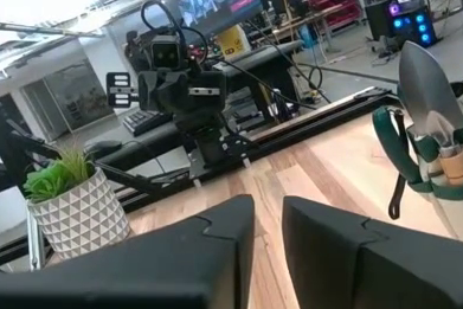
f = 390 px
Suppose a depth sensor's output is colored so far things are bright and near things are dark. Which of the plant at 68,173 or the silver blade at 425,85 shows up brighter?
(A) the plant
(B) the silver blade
(A)
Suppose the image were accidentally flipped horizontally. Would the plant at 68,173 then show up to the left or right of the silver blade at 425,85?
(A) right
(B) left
(A)
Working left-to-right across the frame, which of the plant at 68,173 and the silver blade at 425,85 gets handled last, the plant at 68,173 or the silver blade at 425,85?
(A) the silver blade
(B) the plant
(A)
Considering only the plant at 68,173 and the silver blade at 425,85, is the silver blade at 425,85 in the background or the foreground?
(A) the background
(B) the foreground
(B)
